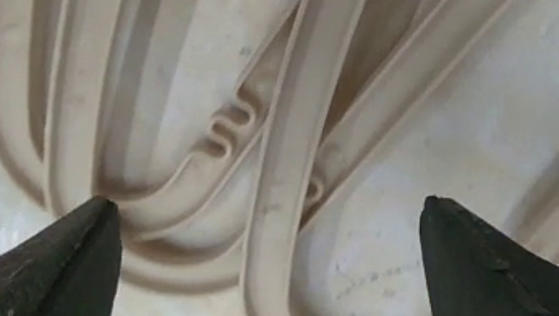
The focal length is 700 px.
The camera sees the spot at (430, 190) at a depth of 21.5 centimetres.
The camera sees the spot at (358, 287) at a depth of 23.5 centimetres.
The camera sees the spot at (2, 17) at a depth of 21.1 centimetres.
